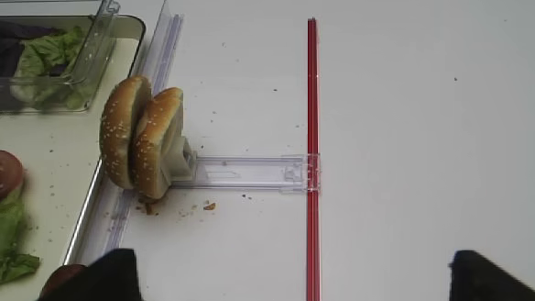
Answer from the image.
Camera view: the bun halves near (142, 142) left or right of the gripper? Format: JSON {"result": "left"}
How much more must the gripper move forward for its fingers to be level with the bun halves near (142, 142), in mm? Roughly is fine. Format: JSON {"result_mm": 211}
